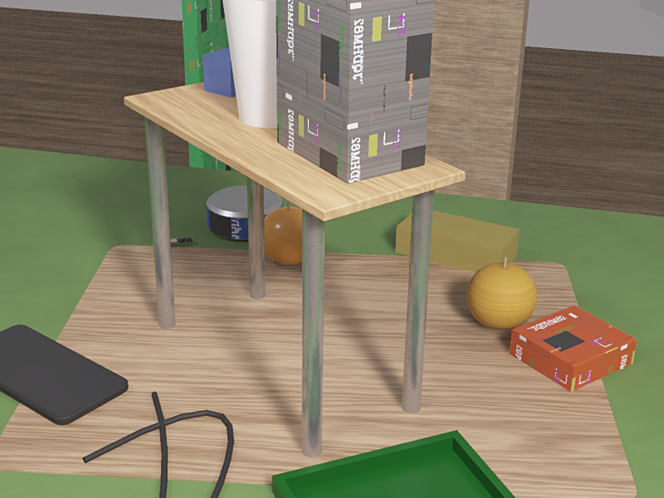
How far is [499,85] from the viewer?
234.0 cm

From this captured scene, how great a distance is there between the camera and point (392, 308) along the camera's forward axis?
992mm

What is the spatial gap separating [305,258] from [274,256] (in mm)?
344

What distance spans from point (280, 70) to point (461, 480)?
0.329 metres

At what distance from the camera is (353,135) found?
2.277 ft

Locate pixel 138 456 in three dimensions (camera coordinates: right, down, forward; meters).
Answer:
(-0.148, 0.159, 0.779)

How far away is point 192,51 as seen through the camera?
2429 millimetres

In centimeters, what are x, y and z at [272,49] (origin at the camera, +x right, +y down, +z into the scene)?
(-4.5, -15.2, 77.5)

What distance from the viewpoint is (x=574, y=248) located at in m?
1.120

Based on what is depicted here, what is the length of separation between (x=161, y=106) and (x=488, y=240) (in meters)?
0.385

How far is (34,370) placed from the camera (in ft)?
2.853

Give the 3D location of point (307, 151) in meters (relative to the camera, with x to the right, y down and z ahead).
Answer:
(-0.018, -0.071, 0.743)

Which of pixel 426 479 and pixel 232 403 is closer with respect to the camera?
pixel 426 479

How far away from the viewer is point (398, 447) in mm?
771

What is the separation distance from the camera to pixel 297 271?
1059mm

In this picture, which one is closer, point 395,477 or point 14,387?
point 395,477

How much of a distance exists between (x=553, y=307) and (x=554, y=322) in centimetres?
8.1

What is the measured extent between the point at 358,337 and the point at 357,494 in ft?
0.738

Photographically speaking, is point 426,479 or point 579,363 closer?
point 426,479

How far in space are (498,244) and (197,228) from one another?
0.339m

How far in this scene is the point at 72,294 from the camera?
101.1 cm
